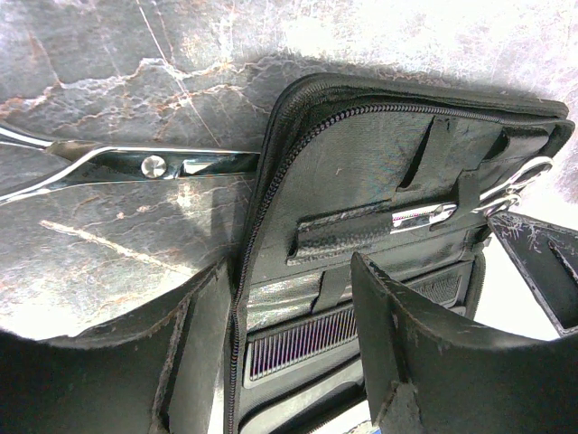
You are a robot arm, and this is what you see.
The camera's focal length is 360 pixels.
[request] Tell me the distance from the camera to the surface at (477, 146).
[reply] Somewhere near 7 inches.
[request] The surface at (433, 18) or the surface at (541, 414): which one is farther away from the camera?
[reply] The more distant is the surface at (433, 18).
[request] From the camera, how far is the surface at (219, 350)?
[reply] 5 inches or so.
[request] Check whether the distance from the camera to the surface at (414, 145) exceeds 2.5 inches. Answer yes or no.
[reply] Yes
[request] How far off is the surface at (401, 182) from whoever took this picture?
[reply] It's roughly 7 inches from the lens.
